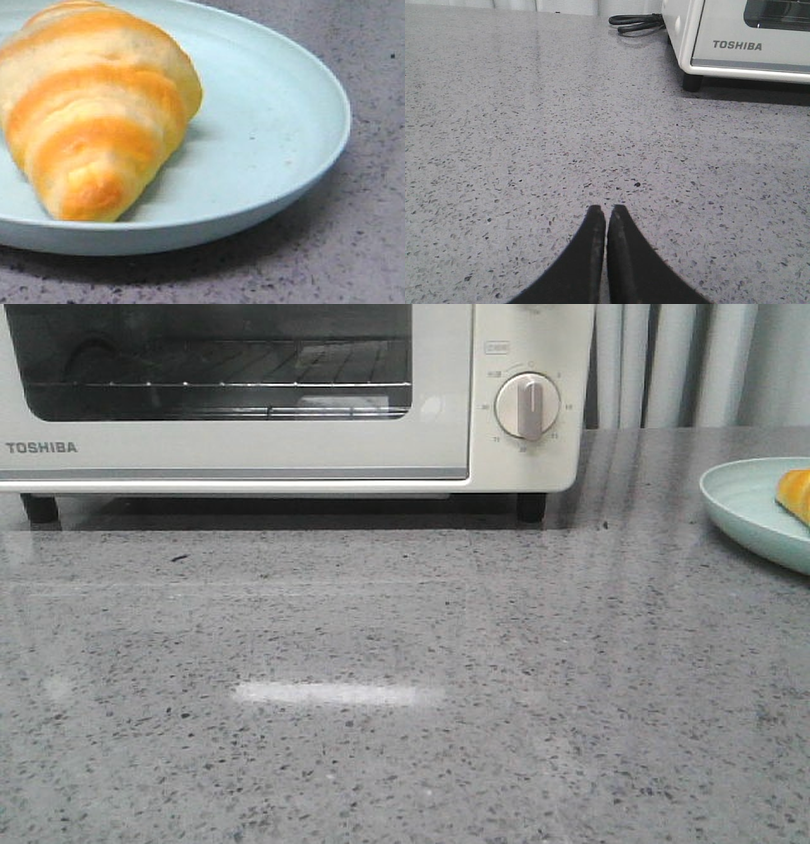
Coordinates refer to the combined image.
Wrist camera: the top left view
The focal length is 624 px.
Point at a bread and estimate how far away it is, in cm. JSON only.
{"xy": [89, 100], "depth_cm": 21.6}
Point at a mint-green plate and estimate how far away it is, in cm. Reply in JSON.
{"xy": [268, 145], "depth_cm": 26.1}
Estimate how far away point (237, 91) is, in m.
0.295
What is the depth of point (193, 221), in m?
0.186
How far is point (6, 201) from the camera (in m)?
0.224
